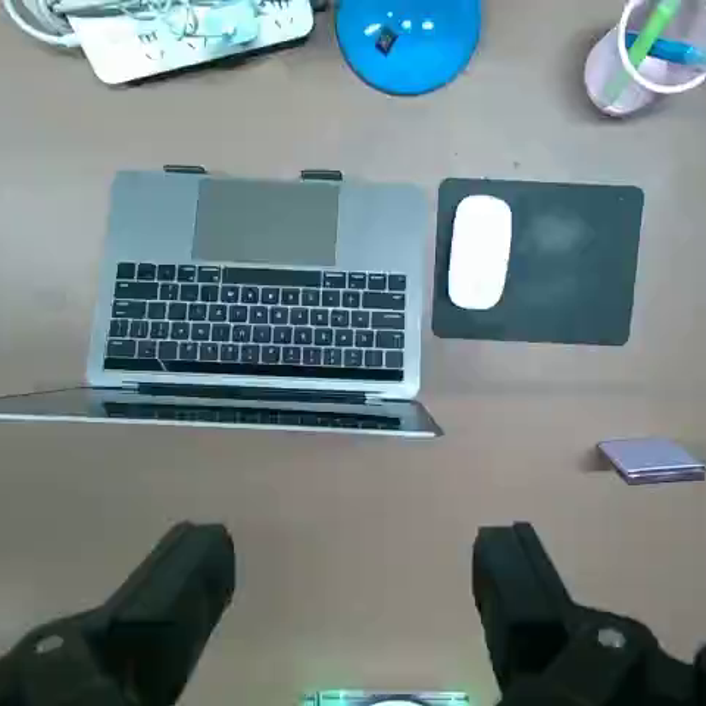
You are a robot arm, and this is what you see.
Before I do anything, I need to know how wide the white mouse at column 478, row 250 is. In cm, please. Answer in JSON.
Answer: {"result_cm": 6.0}
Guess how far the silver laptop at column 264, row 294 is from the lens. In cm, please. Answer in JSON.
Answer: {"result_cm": 53.0}
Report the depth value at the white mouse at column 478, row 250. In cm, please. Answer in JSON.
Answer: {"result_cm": 56.2}
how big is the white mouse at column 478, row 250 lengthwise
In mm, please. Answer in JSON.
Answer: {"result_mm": 113}
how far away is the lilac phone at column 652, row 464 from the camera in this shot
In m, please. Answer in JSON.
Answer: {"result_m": 0.549}
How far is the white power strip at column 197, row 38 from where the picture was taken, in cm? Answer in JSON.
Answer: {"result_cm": 51.7}
